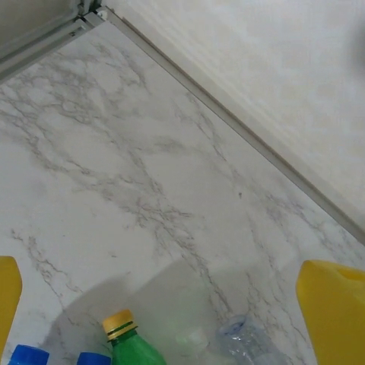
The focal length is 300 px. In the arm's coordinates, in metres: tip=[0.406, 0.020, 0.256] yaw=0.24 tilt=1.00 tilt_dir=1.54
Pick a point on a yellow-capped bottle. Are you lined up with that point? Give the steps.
Yellow-capped bottle: at (130, 343)
Where the gripper would land, going straight down: (66, 300)
Gap right in the image ~ 0.059 m
Gap up in the image ~ -0.036 m
Image right, in the arm's axes = (cos(yaw), sin(yaw)) = (cos(0.24), sin(0.24)) = (0.971, 0.238)
Image up, in the arm's axes = (-sin(yaw), cos(yaw)) = (-0.238, 0.971)
Move = gap right * image right + gap up * image up = 0.059 * (0.971, 0.238) + (-0.036) * (-0.238, 0.971) = (0.066, -0.021) m
Target = tip + move = (0.406, 0.020) + (0.066, -0.021) = (0.472, -0.001) m
Length of the move = sqrt(0.066**2 + (-0.021)**2) = 0.069 m
Lined up (within 0.02 m)? 0.069 >= 0.02, so no
